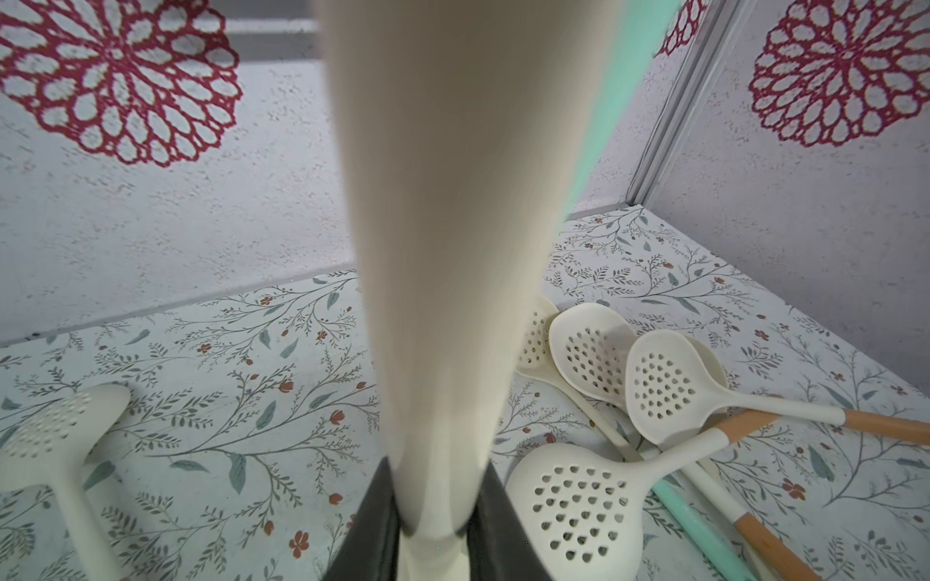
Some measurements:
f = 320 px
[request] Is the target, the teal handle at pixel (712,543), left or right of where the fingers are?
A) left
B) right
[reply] B
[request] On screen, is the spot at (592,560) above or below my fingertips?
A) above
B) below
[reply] B
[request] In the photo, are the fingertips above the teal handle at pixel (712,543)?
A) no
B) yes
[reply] B
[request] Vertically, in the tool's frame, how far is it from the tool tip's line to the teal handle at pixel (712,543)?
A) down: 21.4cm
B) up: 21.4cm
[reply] A
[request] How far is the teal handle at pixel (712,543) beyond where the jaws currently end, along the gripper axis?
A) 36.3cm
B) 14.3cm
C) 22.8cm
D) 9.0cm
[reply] D
